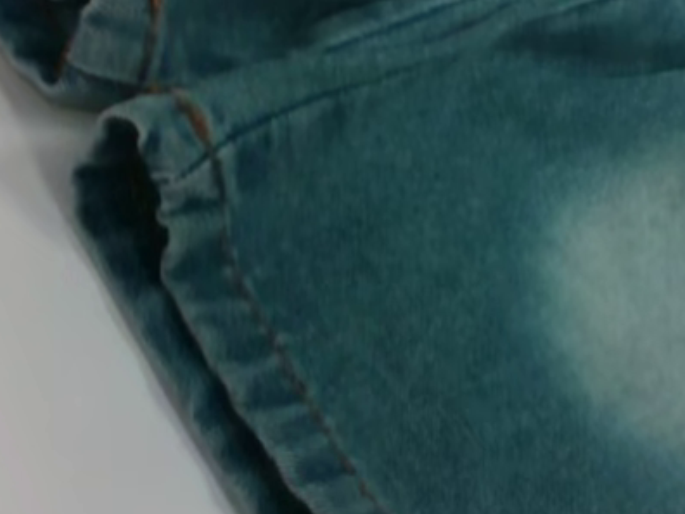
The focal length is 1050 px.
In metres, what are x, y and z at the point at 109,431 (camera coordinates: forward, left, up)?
(0.194, 0.042, -0.032)

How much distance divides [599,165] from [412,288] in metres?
0.08

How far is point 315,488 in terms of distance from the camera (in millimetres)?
203

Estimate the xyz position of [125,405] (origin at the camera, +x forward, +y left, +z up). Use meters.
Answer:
(0.198, 0.040, -0.028)

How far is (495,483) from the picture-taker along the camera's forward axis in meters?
0.22

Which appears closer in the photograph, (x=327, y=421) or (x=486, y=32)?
(x=327, y=421)

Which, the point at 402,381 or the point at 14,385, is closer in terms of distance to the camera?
the point at 14,385

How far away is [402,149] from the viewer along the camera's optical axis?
25.7cm

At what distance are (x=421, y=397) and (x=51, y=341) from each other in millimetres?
77

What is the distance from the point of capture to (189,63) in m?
0.23

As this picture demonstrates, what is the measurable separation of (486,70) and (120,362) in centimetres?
13.1

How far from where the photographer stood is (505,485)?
8.78 inches

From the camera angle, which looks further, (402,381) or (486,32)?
(486,32)

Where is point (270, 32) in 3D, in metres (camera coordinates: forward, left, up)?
(0.250, 0.017, 0.053)

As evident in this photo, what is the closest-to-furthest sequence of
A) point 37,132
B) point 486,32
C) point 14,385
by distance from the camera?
point 14,385, point 37,132, point 486,32

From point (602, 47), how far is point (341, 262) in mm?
122

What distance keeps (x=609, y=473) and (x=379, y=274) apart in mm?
69

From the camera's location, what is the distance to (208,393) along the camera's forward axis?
203 millimetres

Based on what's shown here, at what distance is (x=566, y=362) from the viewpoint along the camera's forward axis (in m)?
0.25

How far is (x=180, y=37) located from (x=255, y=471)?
0.09m

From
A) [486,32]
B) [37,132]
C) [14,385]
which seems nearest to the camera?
[14,385]

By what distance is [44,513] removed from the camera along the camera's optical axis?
0.592ft

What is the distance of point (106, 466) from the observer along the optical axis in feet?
0.62
